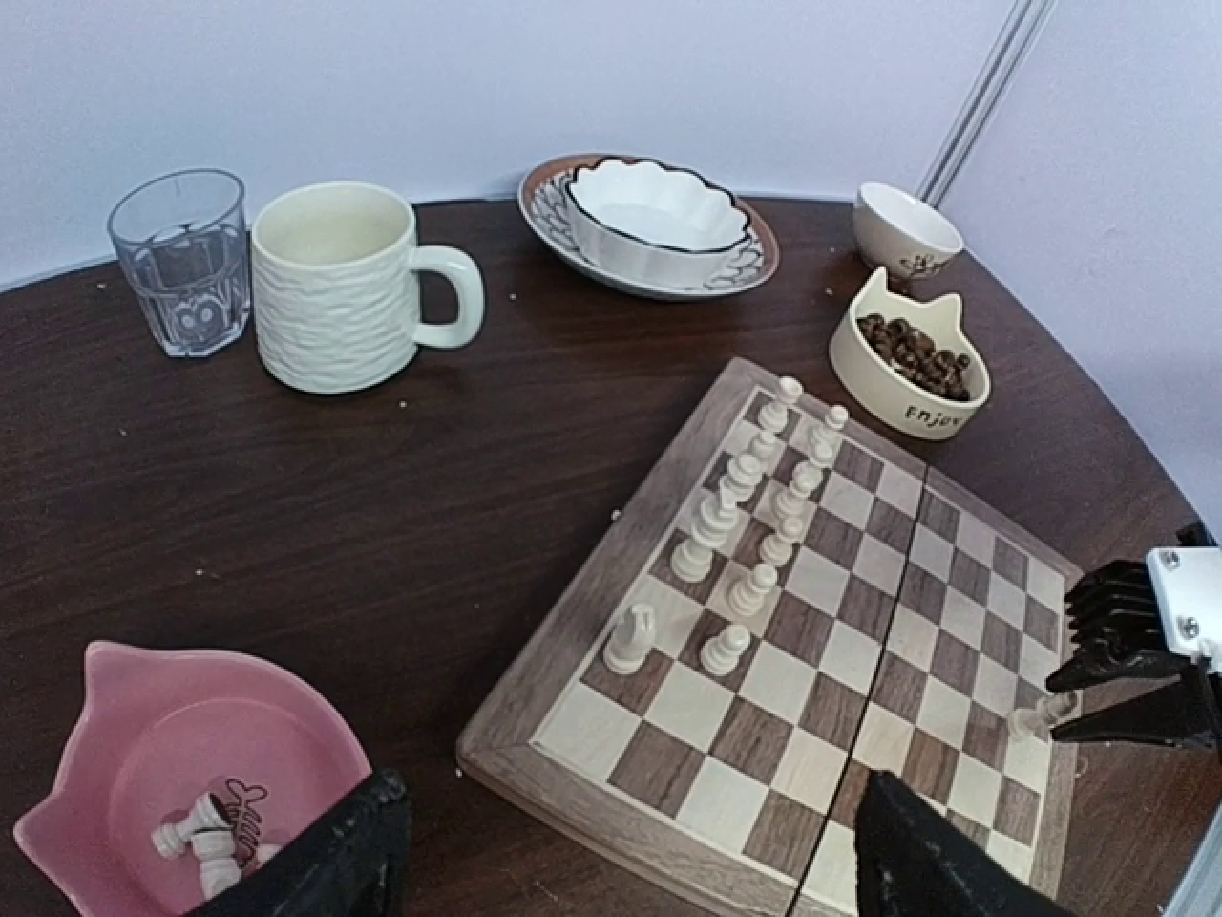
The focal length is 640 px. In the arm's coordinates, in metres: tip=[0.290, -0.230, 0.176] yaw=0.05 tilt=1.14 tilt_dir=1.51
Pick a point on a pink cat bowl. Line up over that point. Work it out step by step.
Pink cat bowl: at (176, 726)
Where the gripper would land: (536, 880)
Error right in the picture ≈ -0.152 m
Error up in the picture ≈ 0.034 m
Picture right, in the arm's axes = (cos(yaw), sin(yaw)) = (cos(0.05), sin(0.05)) = (0.999, 0.050)
Picture up, in the arm's axes = (-sin(yaw), cos(yaw)) = (-0.050, 0.999)
Move = error right × picture right + error up × picture up = -0.152 × (0.999, 0.050) + 0.034 × (-0.050, 0.999) = (-0.154, 0.026) m
Goal = tip + move = (0.290, -0.230) + (-0.154, 0.026) = (0.136, -0.204) m
Length of the move = √((-0.154)² + 0.026²) = 0.156 m
Lined up to begin with (within 0.02 m)? 0.156 ≥ 0.02, so no
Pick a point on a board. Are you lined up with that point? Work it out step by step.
Board: at (909, 625)
Where the gripper would land: (536, 880)
Error right in the picture ≈ 0.177 m
Error up in the picture ≈ 0.118 m
Picture right, in the arm's axes = (cos(yaw), sin(yaw)) = (cos(0.05), sin(0.05)) = (0.999, 0.050)
Picture up, in the arm's axes = (-sin(yaw), cos(yaw)) = (-0.050, 0.999)
Move = error right × picture right + error up × picture up = 0.177 × (0.999, 0.050) + 0.118 × (-0.050, 0.999) = (0.171, 0.127) m
Goal = tip + move = (0.290, -0.230) + (0.171, 0.127) = (0.461, -0.103) m
Length of the move = √(0.171² + 0.127²) = 0.213 m
Lined up (within 0.02 m)? 0.213 ≥ 0.02, so no
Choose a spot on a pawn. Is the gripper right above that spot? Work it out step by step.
Pawn: at (718, 654)
Where the gripper would land: (536, 880)
Error right in the picture ≈ 0.066 m
Error up in the picture ≈ 0.091 m
Picture right, in the arm's axes = (cos(yaw), sin(yaw)) = (cos(0.05), sin(0.05)) = (0.999, 0.050)
Picture up, in the arm's axes = (-sin(yaw), cos(yaw)) = (-0.050, 0.999)
Move = error right × picture right + error up × picture up = 0.066 × (0.999, 0.050) + 0.091 × (-0.050, 0.999) = (0.061, 0.094) m
Goal = tip + move = (0.290, -0.230) + (0.061, 0.094) = (0.351, -0.136) m
Length of the move = √(0.061² + 0.094²) = 0.112 m
Lined up (within 0.02 m)? 0.112 ≥ 0.02, so no
